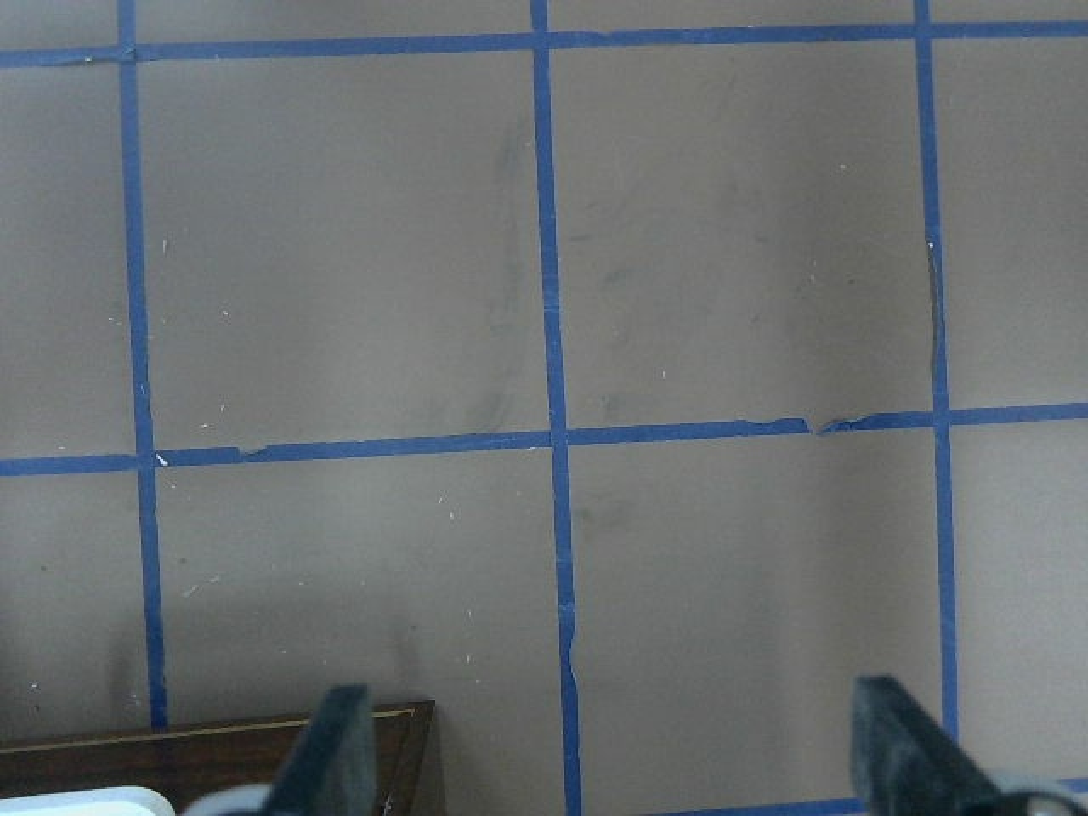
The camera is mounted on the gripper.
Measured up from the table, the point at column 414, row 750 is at 5.2 centimeters.
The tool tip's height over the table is 31.3 centimeters.
